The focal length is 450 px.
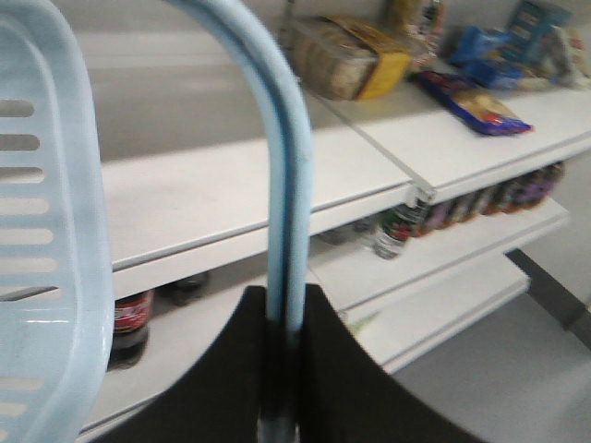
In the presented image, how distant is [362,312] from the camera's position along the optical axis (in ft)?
2.862

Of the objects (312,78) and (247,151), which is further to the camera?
(312,78)

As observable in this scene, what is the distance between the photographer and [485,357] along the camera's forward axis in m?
1.387

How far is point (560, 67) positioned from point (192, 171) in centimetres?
102.2

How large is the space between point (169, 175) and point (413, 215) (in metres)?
0.537

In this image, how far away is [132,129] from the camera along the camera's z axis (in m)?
0.555

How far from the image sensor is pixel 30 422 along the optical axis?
0.226 metres

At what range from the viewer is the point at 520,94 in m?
1.018

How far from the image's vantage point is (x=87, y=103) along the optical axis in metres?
0.240

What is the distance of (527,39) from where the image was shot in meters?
1.189

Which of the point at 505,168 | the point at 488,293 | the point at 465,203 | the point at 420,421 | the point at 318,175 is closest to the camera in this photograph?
the point at 420,421

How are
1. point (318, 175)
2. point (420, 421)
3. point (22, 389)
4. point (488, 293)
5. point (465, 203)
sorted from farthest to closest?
point (488, 293) → point (465, 203) → point (318, 175) → point (22, 389) → point (420, 421)

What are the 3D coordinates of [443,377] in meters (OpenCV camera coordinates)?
(0.436, 0.491, 1.298)

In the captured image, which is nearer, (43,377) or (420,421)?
(420,421)

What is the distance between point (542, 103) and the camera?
3.335ft

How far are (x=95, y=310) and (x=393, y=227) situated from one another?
0.752 meters

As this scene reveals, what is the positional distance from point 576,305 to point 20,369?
1.695 meters

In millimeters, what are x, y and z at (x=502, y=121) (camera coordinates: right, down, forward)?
(377, -145, 811)

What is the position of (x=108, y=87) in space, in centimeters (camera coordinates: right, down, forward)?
(-23.9, -15.4, 60.4)

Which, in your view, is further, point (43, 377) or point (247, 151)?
point (247, 151)

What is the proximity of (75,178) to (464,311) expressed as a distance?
1.204 m

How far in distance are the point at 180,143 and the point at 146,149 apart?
4.3 centimetres

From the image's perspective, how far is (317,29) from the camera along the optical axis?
72.9 cm
